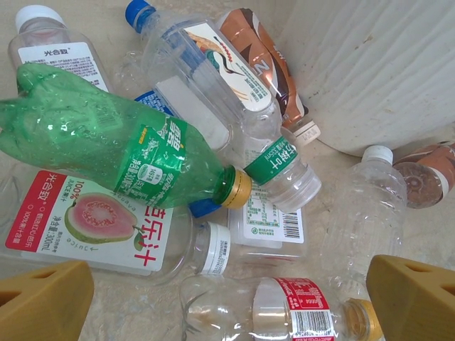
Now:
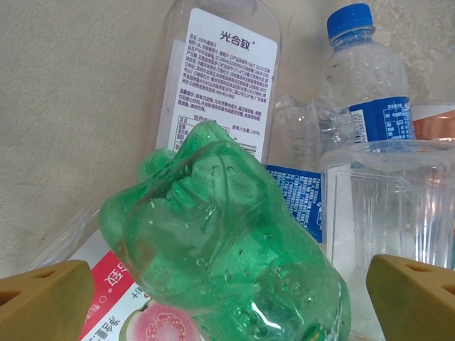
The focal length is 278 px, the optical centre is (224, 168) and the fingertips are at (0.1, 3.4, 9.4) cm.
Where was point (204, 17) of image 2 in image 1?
[28, 50]
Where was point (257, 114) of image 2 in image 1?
[95, 82]
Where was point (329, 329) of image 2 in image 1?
[159, 128]
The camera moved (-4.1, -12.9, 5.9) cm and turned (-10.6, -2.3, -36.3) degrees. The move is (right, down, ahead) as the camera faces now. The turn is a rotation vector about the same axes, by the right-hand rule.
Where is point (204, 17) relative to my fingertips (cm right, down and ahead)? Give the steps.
Same point in image 1: (28, 50)
Lens distortion: small
With the camera's turn undone = (28, 50) rotated by (10.6, 2.3, 36.3) degrees = (153, -117)
Shift in y = -117 - 17 = -134 px
Pixels from centre = -117 - 168 = -285 px
Depth = (focal length · move down - pixels from centre · move ahead) / shift = (278 · (-12.9) - (-285) · 5.9) / (-134) = (-3586.2 - (-1681.5)) / (-134) = -1904.7 / (-134) = 14.2 cm
Right of the camera = (x - centre x) · depth / focal length = (204 - 224) · 14.2 / 278 = -1.0 cm
Down from the camera = (y - centre y) · depth / focal length = (17 - 168) · 14.2 / 278 = -7.7 cm
Offset = (right, down, depth) - fingertips = (-1.0, -7.7, 14.2) - (0.1, 3.4, 9.4) = (-1.1, -11.1, 4.8) cm
Between the fingers? no
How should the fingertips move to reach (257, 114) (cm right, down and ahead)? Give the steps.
Same point in image 1: (95, 82)
Lens distortion: small
With the camera's turn undone = (95, 82) rotated by (10.6, 2.3, 36.3) degrees = (194, -38)
Shift in y = -38 - 114 = -152 px
Pixels from centre = -38 - 168 = -206 px
Depth = (focal length · move down - pixels from centre · move ahead) / shift = (278 · (-12.9) - (-206) · 5.9) / (-152) = (-3586.2 - (-1215.4)) / (-152) = -2370.8 / (-152) = 15.6 cm
Right of the camera = (x - centre x) · depth / focal length = (257 - 224) · 15.6 / 278 = 1.9 cm
Down from the camera = (y - centre y) · depth / focal length = (114 - 168) · 15.6 / 278 = -3.0 cm
Offset = (right, down, depth) - fingertips = (1.9, -3.0, 15.6) - (0.1, 3.4, 9.4) = (1.8, -6.4, 6.2) cm
Between the fingers? no
